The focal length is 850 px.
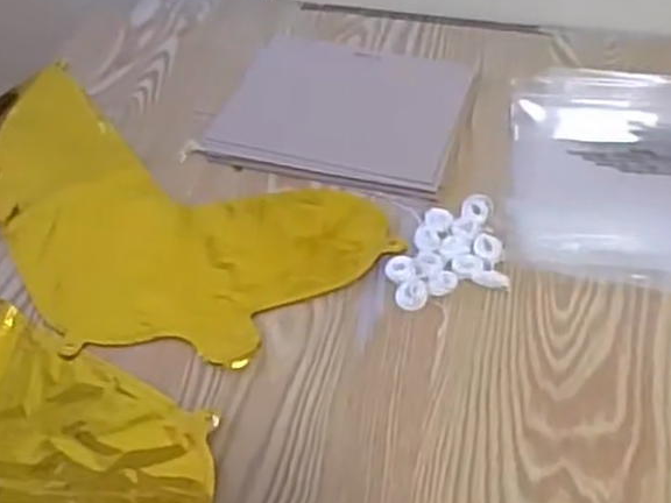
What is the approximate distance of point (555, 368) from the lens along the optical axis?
1.804 ft

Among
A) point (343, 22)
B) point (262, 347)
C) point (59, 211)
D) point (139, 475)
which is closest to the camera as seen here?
point (139, 475)

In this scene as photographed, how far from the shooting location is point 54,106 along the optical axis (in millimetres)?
755

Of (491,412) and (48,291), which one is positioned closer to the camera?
(491,412)

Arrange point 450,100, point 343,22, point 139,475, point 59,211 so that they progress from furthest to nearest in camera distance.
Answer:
1. point 343,22
2. point 450,100
3. point 59,211
4. point 139,475

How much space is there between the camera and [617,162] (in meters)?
0.69

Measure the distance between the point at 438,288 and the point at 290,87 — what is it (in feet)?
0.92

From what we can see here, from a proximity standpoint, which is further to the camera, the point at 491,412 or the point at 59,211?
the point at 59,211

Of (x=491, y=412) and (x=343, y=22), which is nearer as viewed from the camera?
(x=491, y=412)

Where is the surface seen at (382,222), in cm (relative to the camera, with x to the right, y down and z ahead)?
(3.4, -2.1, 63.7)

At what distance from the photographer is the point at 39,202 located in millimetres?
661

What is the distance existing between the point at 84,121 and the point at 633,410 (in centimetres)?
49.7

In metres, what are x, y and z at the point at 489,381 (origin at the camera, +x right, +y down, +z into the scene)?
(0.096, 0.081, 0.541)

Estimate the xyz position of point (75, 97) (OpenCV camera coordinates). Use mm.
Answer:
(-239, -141, 763)

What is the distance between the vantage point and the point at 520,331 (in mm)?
569

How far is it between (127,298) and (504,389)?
260mm

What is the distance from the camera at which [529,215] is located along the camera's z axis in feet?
2.10

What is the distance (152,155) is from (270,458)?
0.31 meters

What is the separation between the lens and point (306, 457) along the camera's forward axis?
19.74 inches

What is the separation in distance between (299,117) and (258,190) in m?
0.10

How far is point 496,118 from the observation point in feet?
2.40

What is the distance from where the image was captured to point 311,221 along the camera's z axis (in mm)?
646

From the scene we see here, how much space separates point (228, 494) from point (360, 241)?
0.22 meters
